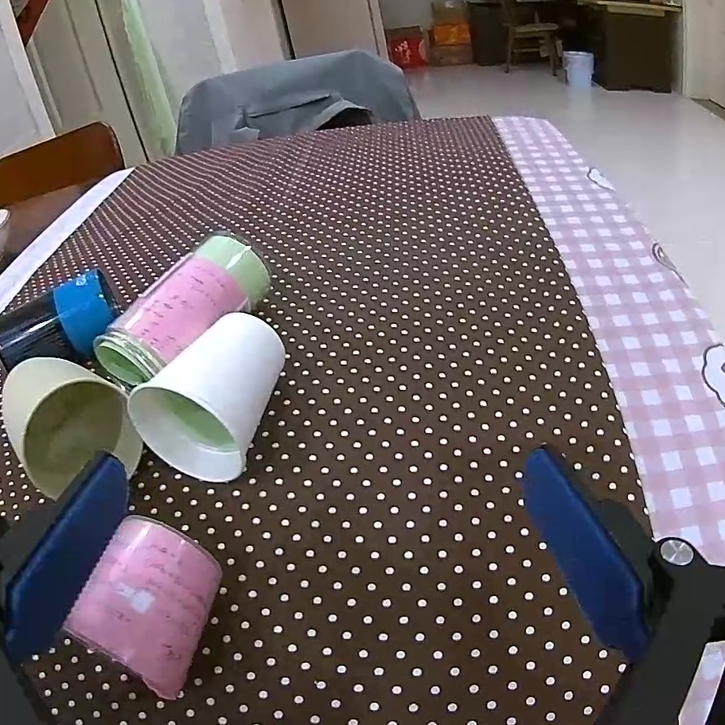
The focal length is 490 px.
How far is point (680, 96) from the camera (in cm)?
288.0
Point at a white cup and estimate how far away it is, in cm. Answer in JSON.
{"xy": [235, 377], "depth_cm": 26.3}
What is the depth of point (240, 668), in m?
0.181
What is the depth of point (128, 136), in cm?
231.8
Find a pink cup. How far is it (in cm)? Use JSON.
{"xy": [143, 607], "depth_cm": 16.4}
